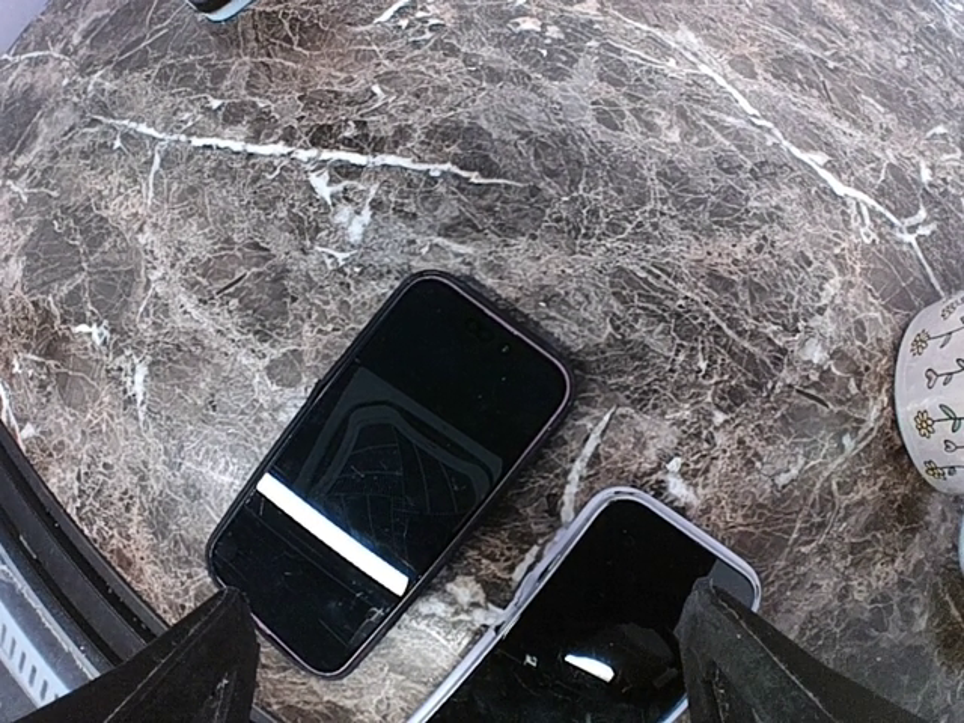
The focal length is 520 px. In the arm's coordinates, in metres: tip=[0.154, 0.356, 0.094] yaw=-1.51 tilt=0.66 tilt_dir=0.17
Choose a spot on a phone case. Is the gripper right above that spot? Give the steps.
Phone case: pixel (564, 541)
Going straight down, the gripper lands at: (490, 558)
Error right in the image ≈ 0.026 m
Error up in the image ≈ 0.007 m
Image right, in the arm's axes = (cos(yaw), sin(yaw)) = (cos(-1.51), sin(-1.51)) = (0.061, -0.998)
Image up, in the arm's axes = (-sin(yaw), cos(yaw)) = (0.998, 0.061)
Move = error right × image right + error up × image up = 0.026 × (0.061, -0.998) + 0.007 × (0.998, 0.061) = (0.009, -0.026) m
Goal = tip + move = (0.154, 0.356) + (0.009, -0.026) = (0.163, 0.330) m
Length of the move = √(0.009² + (-0.026)²) = 0.028 m
Lined up (within 0.02 m)? 0.028 ≥ 0.02, so no
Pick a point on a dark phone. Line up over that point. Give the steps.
Dark phone: pixel (433, 410)
Going straight down, the gripper lands at: (490, 558)
Error right in the image ≈ -0.019 m
Error up in the image ≈ 0.052 m
Image right, in the arm's axes = (cos(yaw), sin(yaw)) = (cos(-1.51), sin(-1.51)) = (0.061, -0.998)
Image up, in the arm's axes = (-sin(yaw), cos(yaw)) = (0.998, 0.061)
Move = error right × image right + error up × image up = -0.019 × (0.061, -0.998) + 0.052 × (0.998, 0.061) = (0.051, 0.022) m
Goal = tip + move = (0.154, 0.356) + (0.051, 0.022) = (0.205, 0.378) m
Length of the move = √(0.051² + 0.022²) = 0.056 m
Lined up already (within 0.02 m)? 0.056 ≥ 0.02, so no
